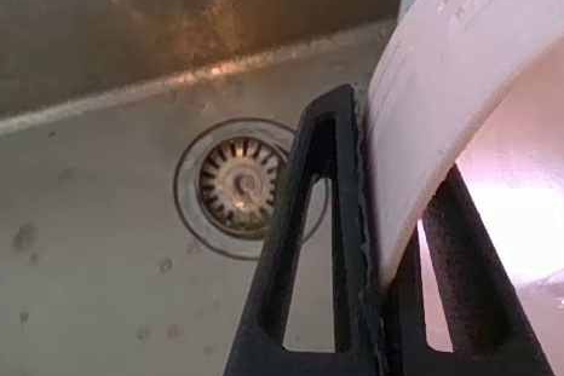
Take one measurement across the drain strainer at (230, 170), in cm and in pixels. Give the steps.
Actual span ≈ 10.0 cm
Endpoints: (211, 247), (244, 120)
Apparent span = √((244 − 211)² + (247 − 120)²) = 131 px
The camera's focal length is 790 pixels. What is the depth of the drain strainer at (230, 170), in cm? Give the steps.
Depth = focal length × actual span / apparent span = 790 × 10.0 / 131 = 60.3 cm
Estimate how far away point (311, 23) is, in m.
0.598
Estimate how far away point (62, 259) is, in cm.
55.8
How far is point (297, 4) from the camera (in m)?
0.573
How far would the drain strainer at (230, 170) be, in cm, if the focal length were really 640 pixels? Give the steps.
Depth = focal length × actual span / apparent span = 640 × 10.0 / 131 = 48.9 cm
